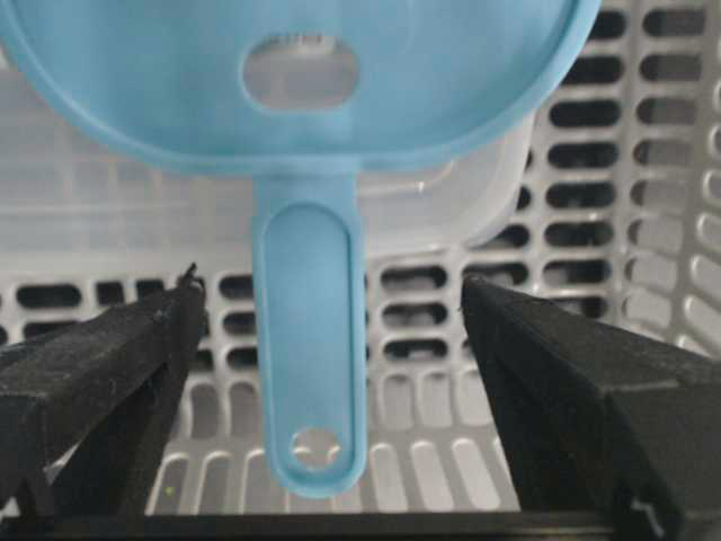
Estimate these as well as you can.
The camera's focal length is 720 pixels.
(1) Looking at the picture, what's the actual width of the handle? Give it in cm.
Solution: 2.5
(2) i need the depth for the handle
Give it in cm.
Solution: 16.1
